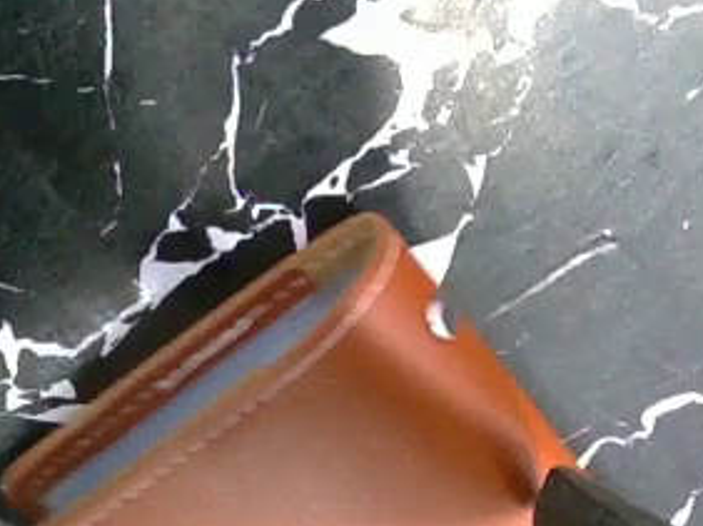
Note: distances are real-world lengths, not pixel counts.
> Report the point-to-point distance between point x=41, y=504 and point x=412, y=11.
86mm
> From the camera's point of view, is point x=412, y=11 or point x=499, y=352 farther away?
point x=499, y=352
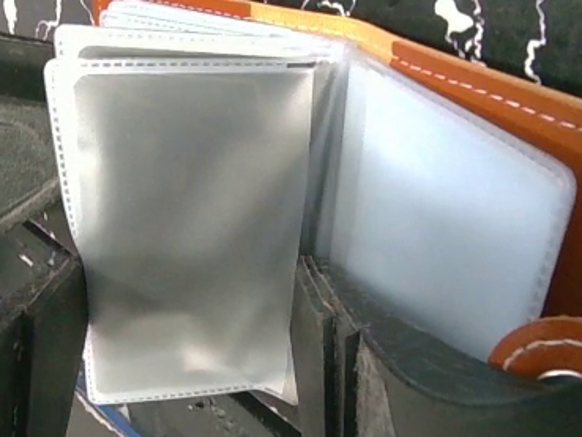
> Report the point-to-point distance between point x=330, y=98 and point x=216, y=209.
34mm
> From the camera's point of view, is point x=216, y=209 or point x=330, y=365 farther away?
point x=216, y=209
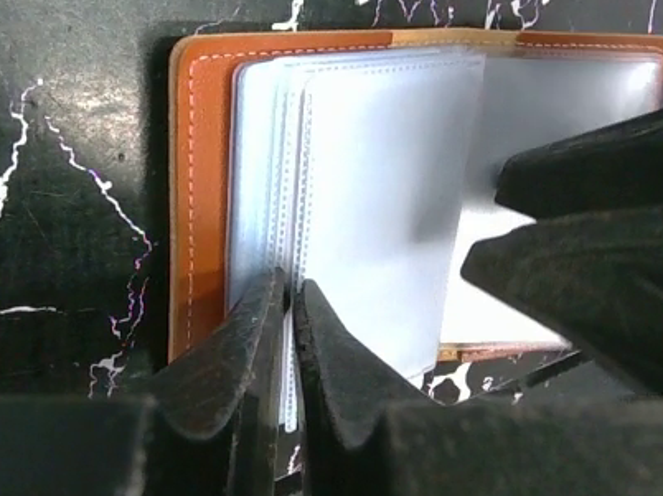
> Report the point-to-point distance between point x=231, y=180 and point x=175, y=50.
29mm
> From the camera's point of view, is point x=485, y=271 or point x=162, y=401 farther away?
point x=485, y=271
